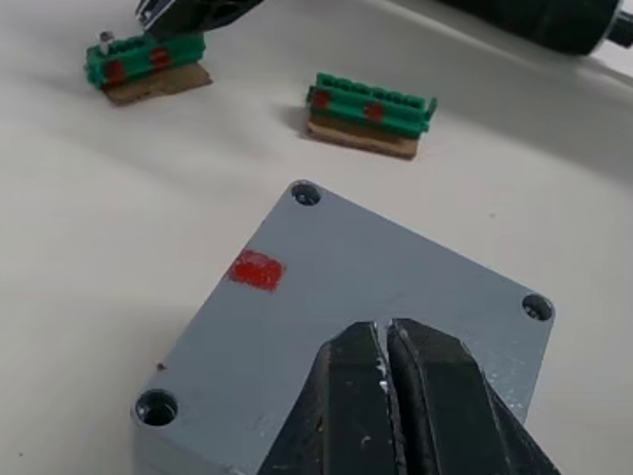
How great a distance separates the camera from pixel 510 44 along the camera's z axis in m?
0.35

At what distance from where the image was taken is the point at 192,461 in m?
0.12

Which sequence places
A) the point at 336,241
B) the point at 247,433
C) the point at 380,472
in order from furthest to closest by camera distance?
the point at 336,241 > the point at 247,433 > the point at 380,472

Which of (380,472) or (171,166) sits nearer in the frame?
(380,472)

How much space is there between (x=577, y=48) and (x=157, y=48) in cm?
19.5

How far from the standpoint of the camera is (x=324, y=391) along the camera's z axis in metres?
0.07

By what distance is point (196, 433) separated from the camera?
123 mm

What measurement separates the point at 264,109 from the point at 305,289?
139 millimetres

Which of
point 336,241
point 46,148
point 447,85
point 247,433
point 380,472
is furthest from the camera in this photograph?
point 447,85

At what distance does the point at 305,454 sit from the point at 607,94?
321 mm

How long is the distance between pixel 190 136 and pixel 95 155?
36 millimetres

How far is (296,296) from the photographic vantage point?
0.15 meters

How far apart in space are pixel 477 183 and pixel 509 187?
1.4cm

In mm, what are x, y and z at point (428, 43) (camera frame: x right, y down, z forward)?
(53, -91, 334)

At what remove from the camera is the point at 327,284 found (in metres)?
0.16

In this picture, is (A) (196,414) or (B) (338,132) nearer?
(A) (196,414)

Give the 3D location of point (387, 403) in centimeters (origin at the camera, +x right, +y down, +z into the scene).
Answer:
(0.7, 1.7, 7.0)

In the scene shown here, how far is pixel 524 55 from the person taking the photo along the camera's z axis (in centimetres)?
34.5

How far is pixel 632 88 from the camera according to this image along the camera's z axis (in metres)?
0.35

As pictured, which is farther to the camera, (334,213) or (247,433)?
(334,213)

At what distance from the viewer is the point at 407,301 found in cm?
15.9

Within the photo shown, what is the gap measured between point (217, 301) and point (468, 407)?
8.5cm

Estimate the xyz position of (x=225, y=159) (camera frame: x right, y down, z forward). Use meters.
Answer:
(-0.033, -0.029, 0.259)
